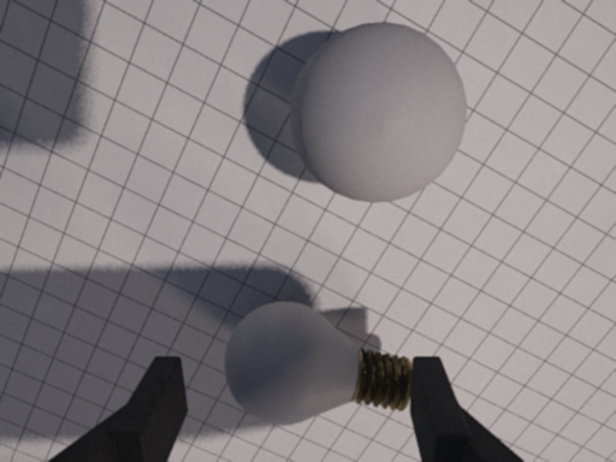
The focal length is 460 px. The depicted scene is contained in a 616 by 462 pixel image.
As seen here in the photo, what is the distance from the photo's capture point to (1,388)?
169 mm

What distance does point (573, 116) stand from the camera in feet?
0.443

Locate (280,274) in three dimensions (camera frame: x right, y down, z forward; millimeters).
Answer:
(-9, 14, 153)

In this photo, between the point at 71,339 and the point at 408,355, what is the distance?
11.8cm

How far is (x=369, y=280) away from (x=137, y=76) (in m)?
0.095

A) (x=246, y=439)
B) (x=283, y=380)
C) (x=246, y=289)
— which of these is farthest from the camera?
(x=246, y=439)

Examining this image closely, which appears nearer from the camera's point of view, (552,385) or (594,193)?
(594,193)

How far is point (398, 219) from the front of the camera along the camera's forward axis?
14.6 cm

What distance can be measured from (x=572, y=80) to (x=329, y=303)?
0.099 metres

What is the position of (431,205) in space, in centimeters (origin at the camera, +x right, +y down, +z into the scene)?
(3.8, -0.8, 14.4)

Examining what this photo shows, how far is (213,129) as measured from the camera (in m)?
0.138

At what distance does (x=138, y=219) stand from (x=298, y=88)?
0.072 meters

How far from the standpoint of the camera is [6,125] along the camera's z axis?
0.455ft

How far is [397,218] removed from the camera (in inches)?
5.74

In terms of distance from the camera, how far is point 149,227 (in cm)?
14.8

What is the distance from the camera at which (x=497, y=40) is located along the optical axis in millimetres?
129

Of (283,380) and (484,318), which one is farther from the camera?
(484,318)
